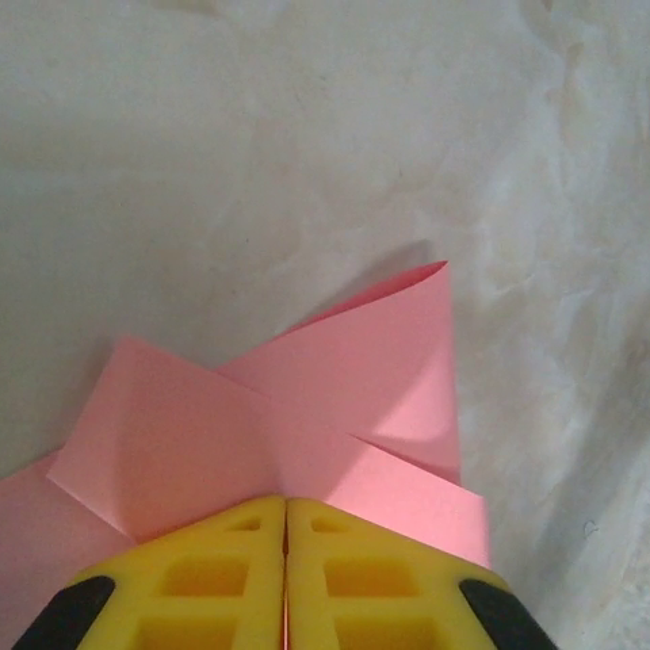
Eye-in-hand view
Robot, how far forward along the approach axis is the paper plane @ (332, 393) from your fingertips? Report lengths in centimeters. Digits only.
1.1
Up or down, in the image from the gripper's camera, to point the fingers at the paper plane @ (332, 393)?
up
